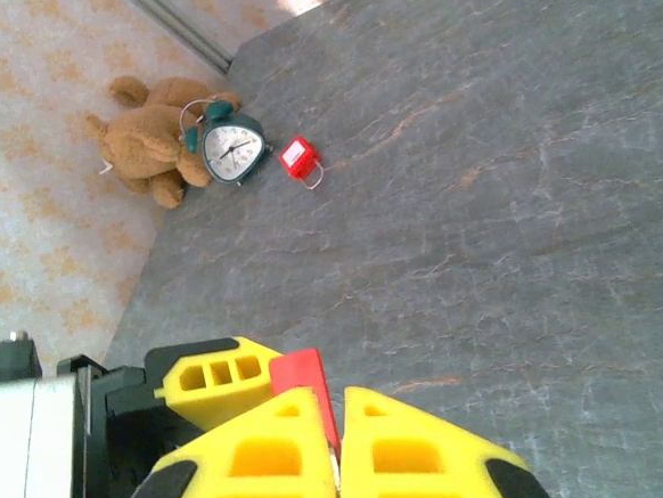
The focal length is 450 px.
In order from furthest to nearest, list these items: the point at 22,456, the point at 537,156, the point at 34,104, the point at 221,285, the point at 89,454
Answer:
the point at 34,104, the point at 221,285, the point at 537,156, the point at 89,454, the point at 22,456

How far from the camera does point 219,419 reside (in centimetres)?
20.3

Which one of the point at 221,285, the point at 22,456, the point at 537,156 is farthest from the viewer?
the point at 221,285

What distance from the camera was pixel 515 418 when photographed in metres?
0.278

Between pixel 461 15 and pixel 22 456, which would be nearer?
pixel 22 456

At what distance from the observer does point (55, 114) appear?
2.261 feet

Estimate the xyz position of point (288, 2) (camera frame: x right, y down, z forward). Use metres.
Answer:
(-0.069, -0.396, 0.709)

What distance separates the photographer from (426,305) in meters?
0.352

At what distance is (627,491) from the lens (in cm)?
23.0

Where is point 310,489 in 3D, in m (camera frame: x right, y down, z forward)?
(-0.003, 0.031, 0.057)

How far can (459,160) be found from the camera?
0.388 m

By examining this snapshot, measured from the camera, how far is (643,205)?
27.8 cm

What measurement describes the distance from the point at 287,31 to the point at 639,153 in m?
0.595

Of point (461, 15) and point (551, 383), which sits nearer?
point (551, 383)

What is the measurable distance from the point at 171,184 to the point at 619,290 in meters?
0.630

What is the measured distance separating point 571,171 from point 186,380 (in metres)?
0.291

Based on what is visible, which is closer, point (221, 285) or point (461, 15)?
point (461, 15)

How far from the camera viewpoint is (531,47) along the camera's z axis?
38.6 cm

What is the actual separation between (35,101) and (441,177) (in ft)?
2.074

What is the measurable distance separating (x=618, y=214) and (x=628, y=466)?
15.0cm

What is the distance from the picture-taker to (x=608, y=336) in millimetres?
262

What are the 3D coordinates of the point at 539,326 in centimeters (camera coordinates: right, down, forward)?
(13.7, 5.1, 29.1)

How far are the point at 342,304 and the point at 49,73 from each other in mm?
612
